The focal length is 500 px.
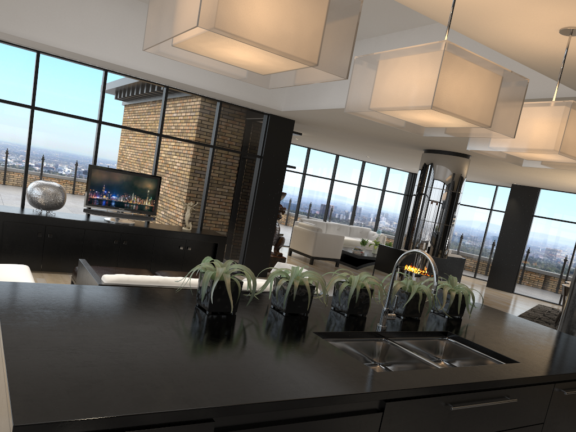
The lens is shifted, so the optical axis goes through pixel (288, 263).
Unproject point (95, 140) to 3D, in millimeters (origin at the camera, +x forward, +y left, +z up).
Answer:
(6894, 2667, 1703)

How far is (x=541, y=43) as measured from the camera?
290 cm

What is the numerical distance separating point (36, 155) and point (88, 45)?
5.32ft

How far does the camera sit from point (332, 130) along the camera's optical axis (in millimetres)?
8712

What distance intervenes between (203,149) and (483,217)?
9650mm

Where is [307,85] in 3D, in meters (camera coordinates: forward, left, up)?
(7.02, -0.28, 2.51)

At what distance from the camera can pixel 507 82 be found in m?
2.08

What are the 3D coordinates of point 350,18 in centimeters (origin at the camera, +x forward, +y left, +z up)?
(162, -20, 80)

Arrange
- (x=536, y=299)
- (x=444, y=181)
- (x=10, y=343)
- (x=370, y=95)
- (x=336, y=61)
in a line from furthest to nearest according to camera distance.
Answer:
(x=536, y=299)
(x=444, y=181)
(x=370, y=95)
(x=336, y=61)
(x=10, y=343)

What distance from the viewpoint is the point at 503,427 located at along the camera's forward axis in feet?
6.72

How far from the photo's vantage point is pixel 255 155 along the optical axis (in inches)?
322

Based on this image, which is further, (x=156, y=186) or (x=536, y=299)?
(x=536, y=299)

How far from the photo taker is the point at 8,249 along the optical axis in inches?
238

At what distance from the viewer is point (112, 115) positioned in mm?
6952

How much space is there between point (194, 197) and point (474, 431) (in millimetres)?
6531

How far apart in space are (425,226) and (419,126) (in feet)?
21.3

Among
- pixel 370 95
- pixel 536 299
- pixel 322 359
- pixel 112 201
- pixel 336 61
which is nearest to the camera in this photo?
pixel 336 61

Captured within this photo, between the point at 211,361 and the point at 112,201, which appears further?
the point at 112,201

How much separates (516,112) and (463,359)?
47.3 inches

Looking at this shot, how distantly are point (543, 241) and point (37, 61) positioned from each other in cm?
1154

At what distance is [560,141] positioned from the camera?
7.81 ft

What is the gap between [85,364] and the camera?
1393 mm

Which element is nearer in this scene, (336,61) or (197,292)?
(336,61)
